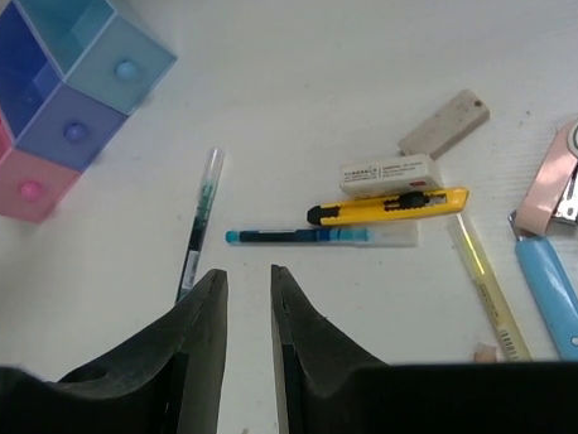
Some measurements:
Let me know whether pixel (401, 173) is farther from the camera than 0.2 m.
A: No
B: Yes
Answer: B
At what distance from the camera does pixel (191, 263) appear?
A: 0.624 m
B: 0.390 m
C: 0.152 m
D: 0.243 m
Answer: B
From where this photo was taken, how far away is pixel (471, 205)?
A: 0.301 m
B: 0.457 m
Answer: A
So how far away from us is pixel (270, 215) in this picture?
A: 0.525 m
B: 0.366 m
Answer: B
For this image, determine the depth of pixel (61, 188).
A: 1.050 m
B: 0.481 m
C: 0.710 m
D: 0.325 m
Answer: B
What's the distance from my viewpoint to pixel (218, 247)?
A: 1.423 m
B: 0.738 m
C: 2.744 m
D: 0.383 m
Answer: D
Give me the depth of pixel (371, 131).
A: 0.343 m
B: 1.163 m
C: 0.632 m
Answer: A
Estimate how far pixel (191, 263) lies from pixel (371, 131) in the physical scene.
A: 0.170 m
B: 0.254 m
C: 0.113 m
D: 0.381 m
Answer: A
